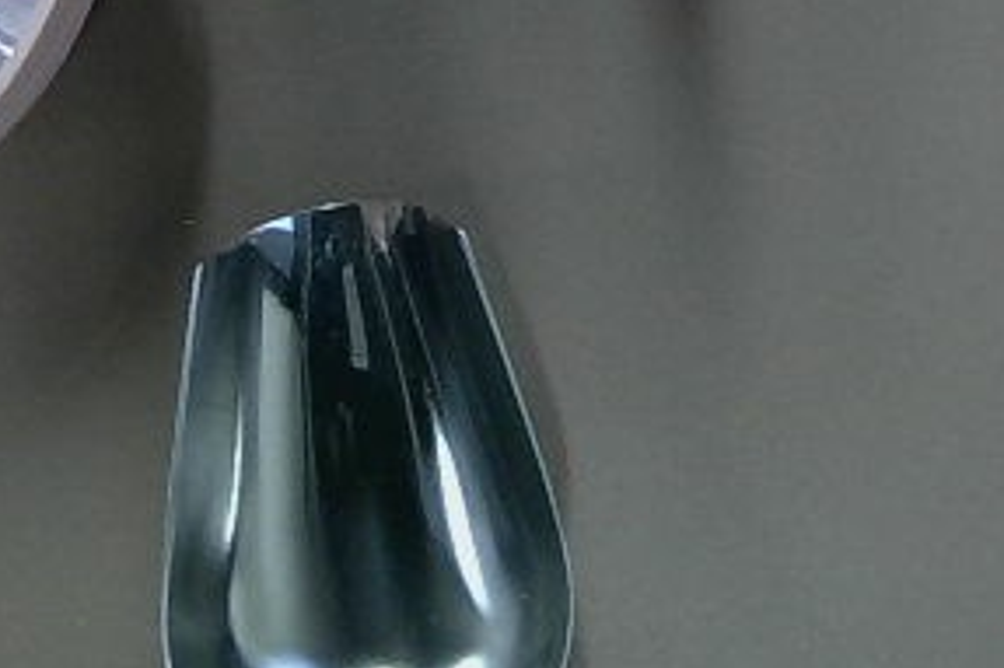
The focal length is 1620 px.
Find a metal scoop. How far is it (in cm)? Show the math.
Position in the image: (369, 596)
Endpoints: (166, 582), (568, 582)
Span in pixels = 568 - 166 = 402 px
True span ≈ 9.6 cm
Depth = focal length · true span / span in pixels = 1620 · 9.6 / 402 = 38.7 cm
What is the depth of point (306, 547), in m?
0.390
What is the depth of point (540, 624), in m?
0.380
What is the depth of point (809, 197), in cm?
41.4
